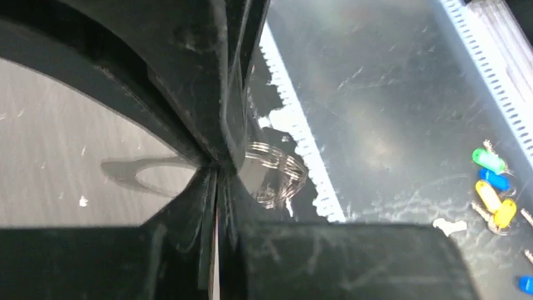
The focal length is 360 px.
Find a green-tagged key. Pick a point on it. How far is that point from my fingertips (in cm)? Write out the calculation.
Where the fingertips would meet: pixel (215, 167), depth: about 14.9 cm
Green-tagged key: pixel (486, 159), depth: about 54.9 cm
Forward = object depth - fingertip depth = 54.9 - 14.9 = 40.0 cm
Right of the fingertips: about 41.3 cm
Down from the fingertips: about 3.6 cm
Total distance = sqrt(forward^2 + right^2 + down^2) = sqrt(40.0^2 + 41.3^2 + 3.6^2) = 57.6 cm
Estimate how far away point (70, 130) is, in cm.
46.6
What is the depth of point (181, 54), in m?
0.06
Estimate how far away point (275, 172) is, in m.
0.49
